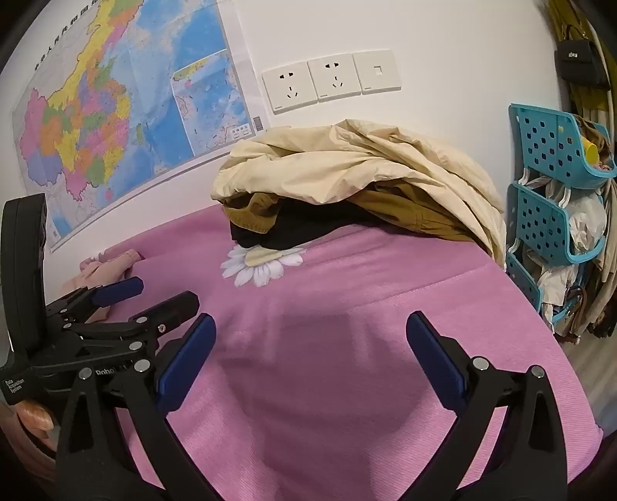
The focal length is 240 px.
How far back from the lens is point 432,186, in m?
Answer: It's 0.217 m away.
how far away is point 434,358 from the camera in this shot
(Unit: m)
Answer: 0.081 m, roughly.
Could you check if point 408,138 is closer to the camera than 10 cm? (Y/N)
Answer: N
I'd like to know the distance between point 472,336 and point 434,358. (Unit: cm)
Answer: I get 11.3 cm.
